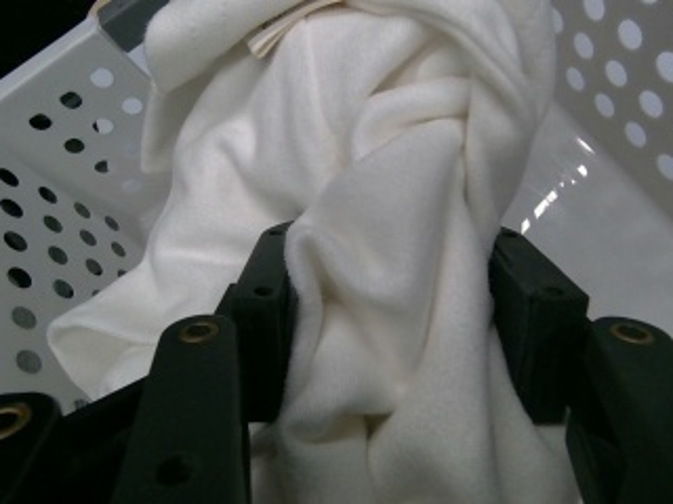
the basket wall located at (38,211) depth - 174mm
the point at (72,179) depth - 196mm
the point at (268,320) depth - 73mm
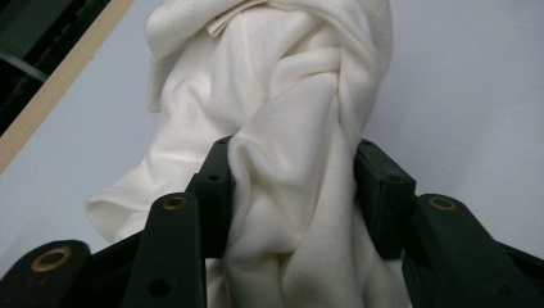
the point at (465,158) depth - 145mm
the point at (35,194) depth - 250mm
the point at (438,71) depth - 167mm
